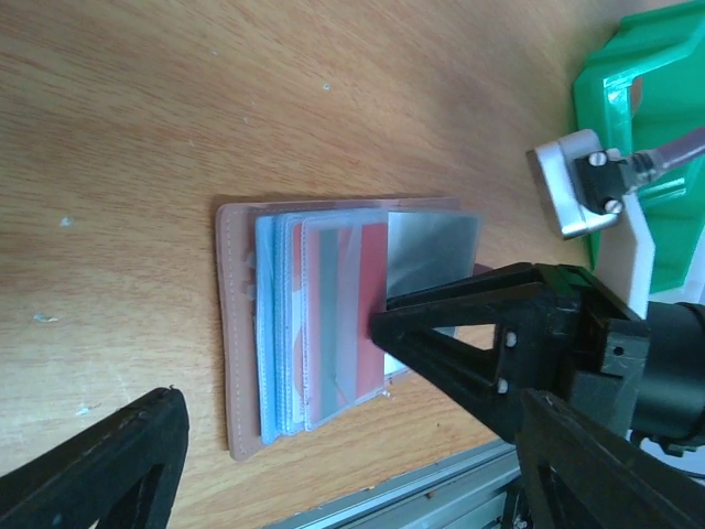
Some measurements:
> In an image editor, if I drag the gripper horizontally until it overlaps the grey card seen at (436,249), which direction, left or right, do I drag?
right
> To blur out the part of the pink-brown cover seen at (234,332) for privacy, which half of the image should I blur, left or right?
left
